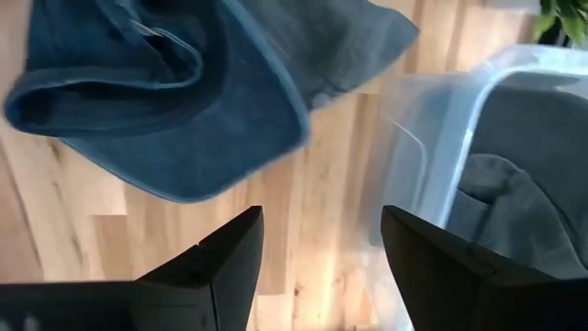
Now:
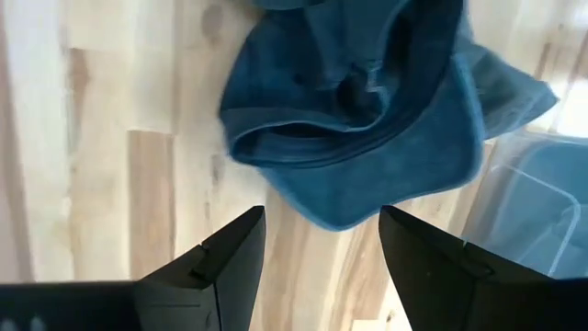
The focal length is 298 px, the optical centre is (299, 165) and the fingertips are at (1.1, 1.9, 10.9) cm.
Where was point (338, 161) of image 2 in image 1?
[173, 125]
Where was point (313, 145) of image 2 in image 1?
[138, 109]
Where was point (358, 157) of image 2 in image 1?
[194, 119]
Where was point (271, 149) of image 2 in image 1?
[76, 116]
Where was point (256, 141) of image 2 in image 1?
[50, 107]
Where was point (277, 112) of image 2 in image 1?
[60, 71]
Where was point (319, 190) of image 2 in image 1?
[155, 160]
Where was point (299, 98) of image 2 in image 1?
[122, 56]
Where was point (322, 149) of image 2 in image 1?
[151, 113]
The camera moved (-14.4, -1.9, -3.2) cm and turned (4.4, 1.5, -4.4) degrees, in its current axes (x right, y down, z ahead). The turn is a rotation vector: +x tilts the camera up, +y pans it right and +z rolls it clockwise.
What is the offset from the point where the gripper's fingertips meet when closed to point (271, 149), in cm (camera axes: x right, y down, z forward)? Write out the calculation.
In image 1: (76, 116)
Lens distortion: small
Without the rotation = (76, 116) rotated by (-4.4, -1.5, 4.4) degrees = (70, 121)
Parallax in x = 70 - 271 = -201 px
Pixels from centre = 70 - 299 = -229 px
Depth = (focal length · move right - pixels from centre · move ahead) / parallax = (298 · (-14.4) - (-229) · (-3.2)) / (-201) = (-4291.2 - 732.8) / (-201) = -5024 / (-201) = 25.0 cm
Right of the camera = (x - centre x) · depth / focal length = (271 - 299) · 25.0 / 298 = -2.3 cm
Down from the camera = (y - centre y) · depth / focal length = (149 - 165) · 25.0 / 298 = -1.3 cm
From the fingertips = (right, down, depth) - fingertips = (-2.3, -1.3, 25.0) - (1.1, 1.9, 10.9) = (-3.4, -3.2, 14.1) cm
Would closing now pinch that exact spot? no
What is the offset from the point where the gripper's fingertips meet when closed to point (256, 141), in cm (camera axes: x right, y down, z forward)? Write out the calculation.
In image 1: (50, 107)
Lens distortion: small
Without the rotation = (50, 107) rotated by (-4.4, -1.5, 4.4) degrees = (45, 110)
Parallax in x = 45 - 256 = -211 px
Pixels from centre = 45 - 299 = -254 px
Depth = (focal length · move right - pixels from centre · move ahead) / parallax = (298 · (-14.4) - (-254) · (-3.2)) / (-211) = (-4291.2 - 812.8) / (-211) = -5104 / (-211) = 24.2 cm
Right of the camera = (x - centre x) · depth / focal length = (256 - 299) · 24.2 / 298 = -3.5 cm
Down from the camera = (y - centre y) · depth / focal length = (141 - 165) · 24.2 / 298 = -1.9 cm
From the fingertips = (right, down, depth) - fingertips = (-3.5, -1.9, 24.2) - (1.1, 1.9, 10.9) = (-4.6, -3.8, 13.3) cm
Would closing now pinch that exact spot? no
